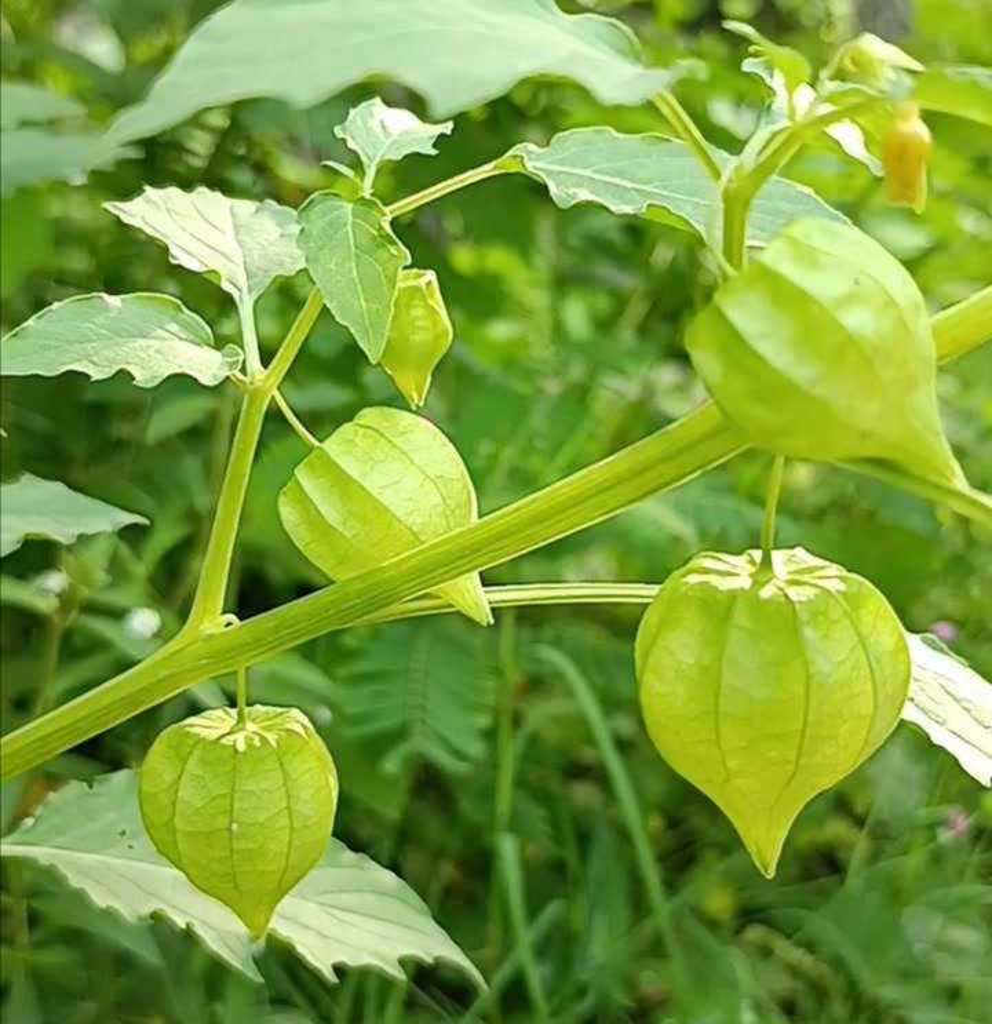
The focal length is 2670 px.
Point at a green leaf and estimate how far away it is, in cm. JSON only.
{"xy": [655, 181], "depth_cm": 28.9}
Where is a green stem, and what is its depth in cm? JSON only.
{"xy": [228, 513], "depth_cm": 28.8}
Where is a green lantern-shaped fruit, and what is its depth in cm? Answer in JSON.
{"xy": [769, 684], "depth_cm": 26.6}
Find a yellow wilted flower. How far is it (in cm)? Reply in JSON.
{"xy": [907, 157], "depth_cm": 24.1}
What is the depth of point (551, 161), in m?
0.298
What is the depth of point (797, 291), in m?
0.239
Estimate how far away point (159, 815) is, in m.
0.293
